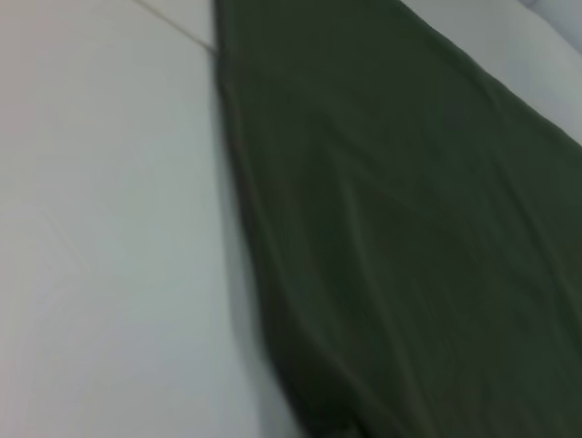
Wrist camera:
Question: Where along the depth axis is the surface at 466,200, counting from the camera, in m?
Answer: That's 0.471m.

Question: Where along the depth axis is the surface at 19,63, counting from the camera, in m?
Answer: That's 0.276m.

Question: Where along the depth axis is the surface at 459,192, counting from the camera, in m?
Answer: That's 0.472m.

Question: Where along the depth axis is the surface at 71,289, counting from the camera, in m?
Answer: That's 0.227m.

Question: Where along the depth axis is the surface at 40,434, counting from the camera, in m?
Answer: That's 0.191m.

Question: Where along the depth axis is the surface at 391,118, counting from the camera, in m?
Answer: That's 0.468m.

